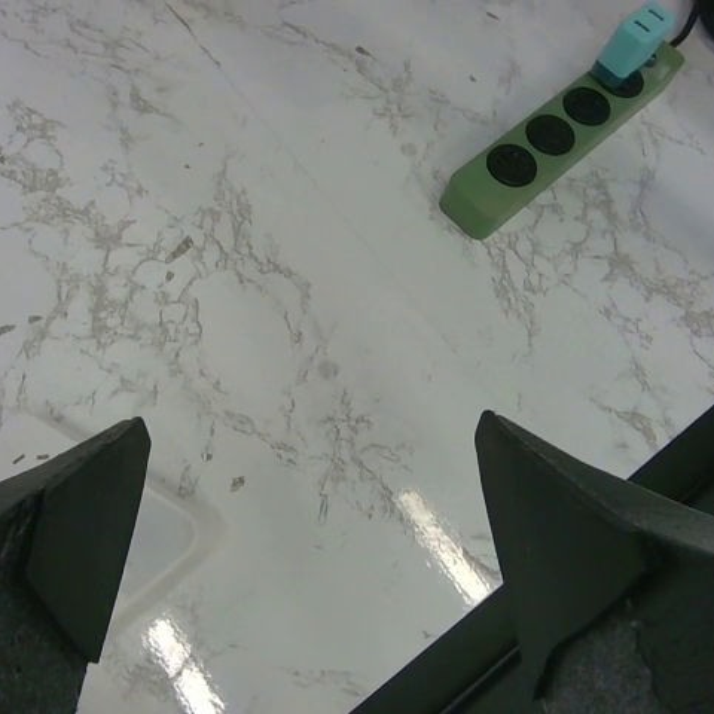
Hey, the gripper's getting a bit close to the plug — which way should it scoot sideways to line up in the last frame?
right
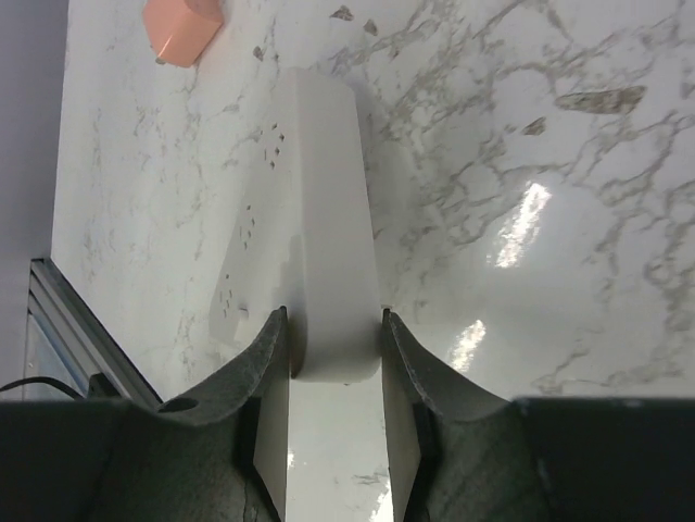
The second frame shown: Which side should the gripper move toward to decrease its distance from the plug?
left
